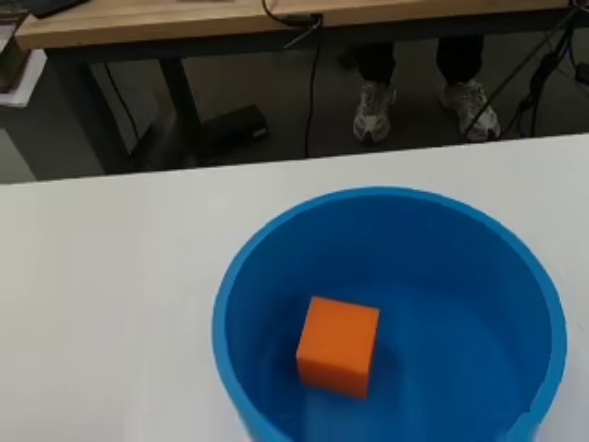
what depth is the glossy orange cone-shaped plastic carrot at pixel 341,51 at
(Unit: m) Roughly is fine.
not visible
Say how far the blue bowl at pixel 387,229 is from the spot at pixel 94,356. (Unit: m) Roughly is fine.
0.22 m
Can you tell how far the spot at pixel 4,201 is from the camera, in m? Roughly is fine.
0.51 m
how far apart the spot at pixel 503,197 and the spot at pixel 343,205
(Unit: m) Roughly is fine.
0.18 m
